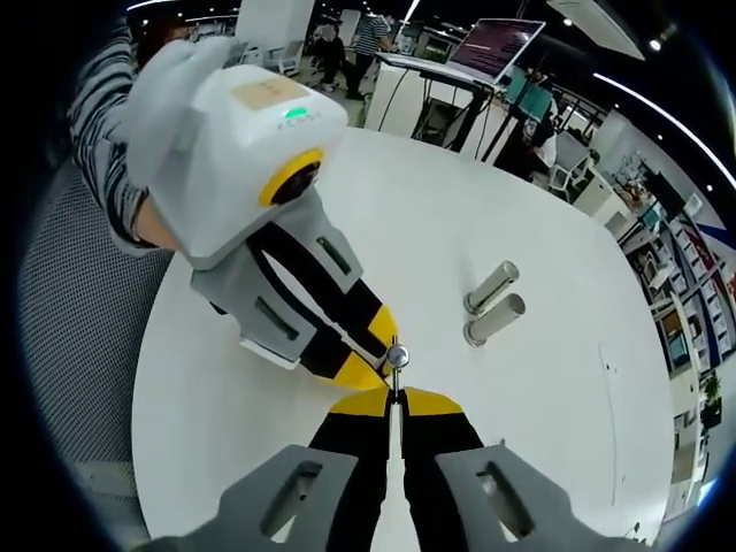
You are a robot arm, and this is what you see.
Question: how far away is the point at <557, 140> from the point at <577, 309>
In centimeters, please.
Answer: 225.9 centimeters.

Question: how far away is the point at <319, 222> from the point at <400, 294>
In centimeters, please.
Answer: 11.7 centimeters.

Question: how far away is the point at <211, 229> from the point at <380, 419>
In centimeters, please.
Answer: 8.8 centimeters.

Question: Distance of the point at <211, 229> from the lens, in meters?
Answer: 0.060 meters.

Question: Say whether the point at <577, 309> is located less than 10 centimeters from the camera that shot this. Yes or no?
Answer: No.

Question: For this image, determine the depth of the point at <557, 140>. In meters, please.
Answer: 1.550 meters.

